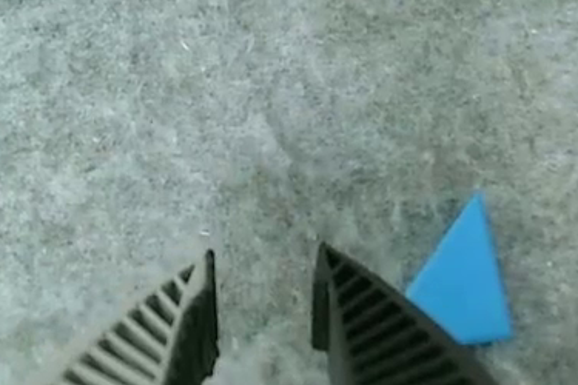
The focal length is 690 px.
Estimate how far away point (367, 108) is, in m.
0.188
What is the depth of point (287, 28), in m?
0.198
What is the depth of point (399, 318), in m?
0.107
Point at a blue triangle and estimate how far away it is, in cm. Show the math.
Pixel: (457, 288)
Edge pixels: (412, 283), (496, 264)
Size in pixels = sqrt((496 - 412)^2 + (283 - 264)^2) = 86 px
Physical size: about 2.0 cm
Distance = focal length * physical size / size in pixels = 690 * 2.0 / 86 = 16.0 cm
